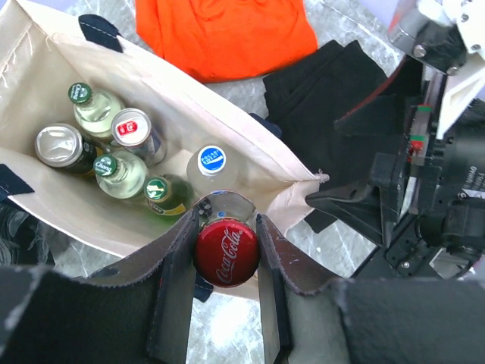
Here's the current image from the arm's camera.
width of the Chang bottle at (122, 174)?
about 2.6 in
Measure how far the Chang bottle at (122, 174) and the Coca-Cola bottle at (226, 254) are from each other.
about 12.1 in
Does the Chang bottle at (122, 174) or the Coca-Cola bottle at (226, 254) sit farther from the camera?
the Chang bottle
